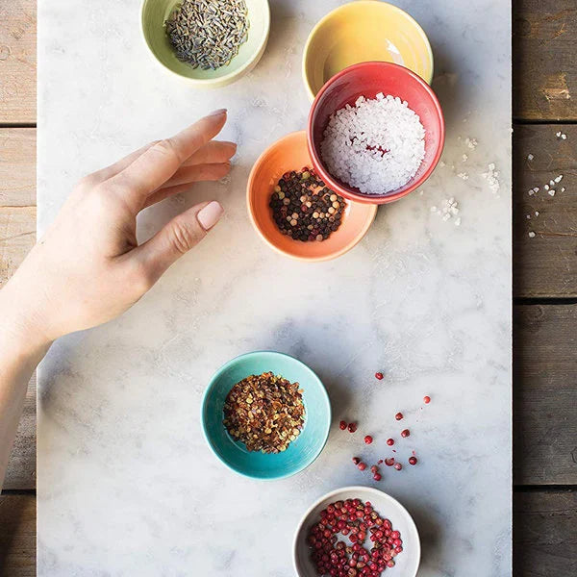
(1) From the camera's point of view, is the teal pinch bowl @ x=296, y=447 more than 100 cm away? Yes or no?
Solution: No.
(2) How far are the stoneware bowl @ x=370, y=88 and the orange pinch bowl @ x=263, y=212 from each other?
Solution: Roughly 11.1 cm.
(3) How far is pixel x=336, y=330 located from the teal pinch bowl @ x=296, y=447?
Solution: Roughly 8.7 cm.
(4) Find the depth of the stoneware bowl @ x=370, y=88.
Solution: Roughly 66.3 cm.
